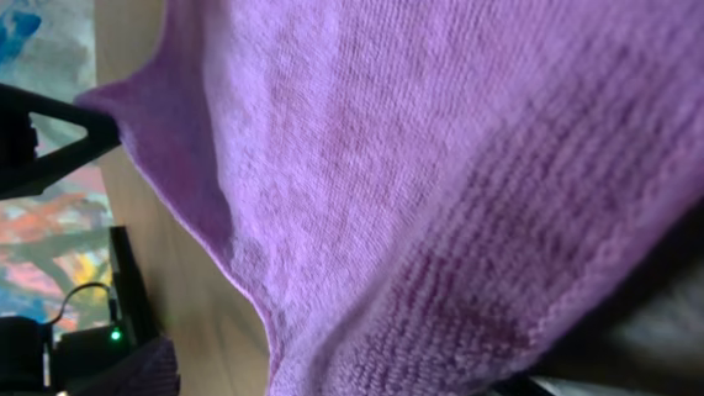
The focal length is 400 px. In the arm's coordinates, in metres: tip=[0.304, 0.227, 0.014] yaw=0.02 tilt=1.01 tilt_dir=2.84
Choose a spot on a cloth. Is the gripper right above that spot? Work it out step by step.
Cloth: pixel (423, 159)
Going straight down, the gripper lands at: (324, 360)
Gap right in the image ≈ 0.007 m
Gap up in the image ≈ 0.049 m
Image right, in the arm's axes = (cos(yaw), sin(yaw)) = (cos(0.02), sin(0.02)) = (1.000, 0.020)
Image up, in the arm's axes = (-sin(yaw), cos(yaw)) = (-0.020, 1.000)
Move = gap right * image right + gap up * image up = 0.007 * (1.000, 0.020) + 0.049 * (-0.020, 1.000) = (0.006, 0.049) m
New position = tip + move = (0.304, 0.227) + (0.006, 0.049) = (0.310, 0.276) m
Distance to move = sqrt(0.006^2 + 0.049^2) = 0.049 m
Lined up (within 0.02 m)? 0.049 >= 0.02, so no
